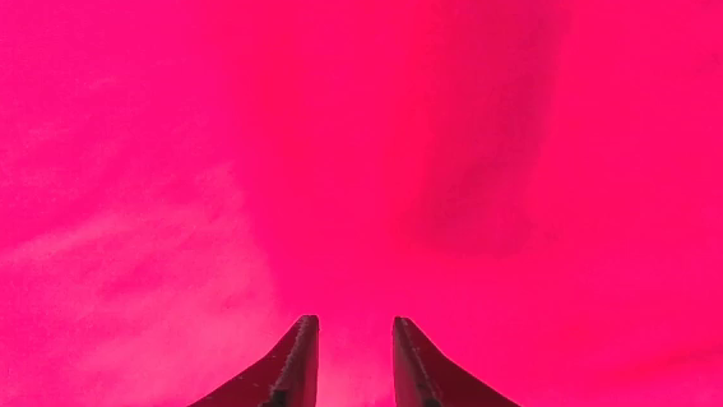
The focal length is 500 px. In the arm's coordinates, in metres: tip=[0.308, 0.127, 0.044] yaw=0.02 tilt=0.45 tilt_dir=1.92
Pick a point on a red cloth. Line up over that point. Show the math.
Red cloth: pixel (500, 149)
Spot straight below the gripper: (367, 285)
Gap right in the image ≈ 0.040 m
Gap up in the image ≈ 0.049 m
Image right, in the arm's axes = (cos(yaw), sin(yaw)) = (cos(0.02), sin(0.02)) = (1.000, 0.020)
Image up, in the arm's axes = (-sin(yaw), cos(yaw)) = (-0.020, 1.000)
Move = gap right · image right + gap up · image up = 0.040 · (1.000, 0.020) + 0.049 · (-0.020, 1.000) = (0.039, 0.050) m
Target = tip + move = (0.308, 0.127) + (0.039, 0.050) = (0.347, 0.177) m
Length of the move = √(0.039² + 0.050²) = 0.063 m
Lined up before moving (within 0.02 m)? 0.063 ≥ 0.02, so no
